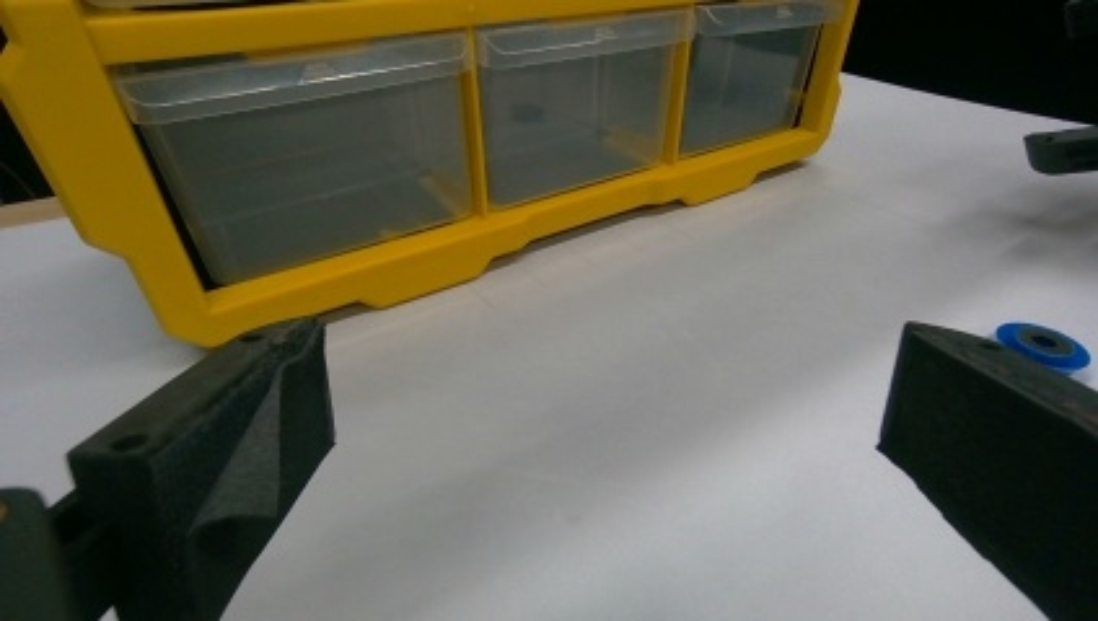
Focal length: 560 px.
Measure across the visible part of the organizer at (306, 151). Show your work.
True size ≈ 34.3 cm
Edge pixels: (45, 173), (762, 173)
Size in pixels = 762 - 45 = 717 px
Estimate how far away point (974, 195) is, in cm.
35.1
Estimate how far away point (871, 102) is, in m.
0.521
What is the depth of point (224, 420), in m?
0.066
